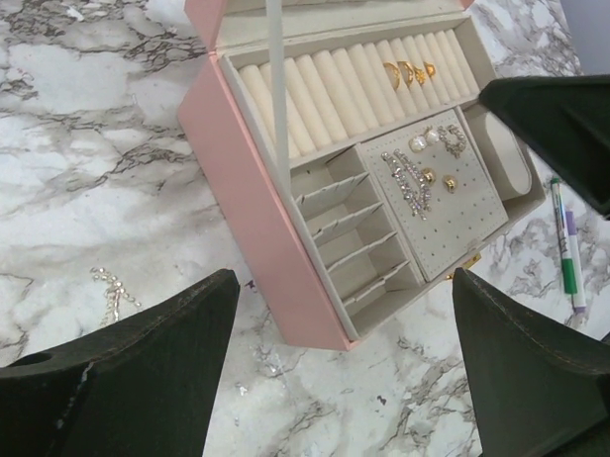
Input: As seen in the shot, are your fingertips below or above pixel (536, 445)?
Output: Above
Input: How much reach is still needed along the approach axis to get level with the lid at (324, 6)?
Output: About 18.9 centimeters
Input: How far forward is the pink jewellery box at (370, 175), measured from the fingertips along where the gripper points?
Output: About 11.1 centimeters
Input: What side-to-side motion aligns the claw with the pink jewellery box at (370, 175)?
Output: Right by 1.2 centimeters
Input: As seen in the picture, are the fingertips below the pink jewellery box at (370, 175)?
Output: Yes
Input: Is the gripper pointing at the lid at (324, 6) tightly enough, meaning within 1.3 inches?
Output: Yes
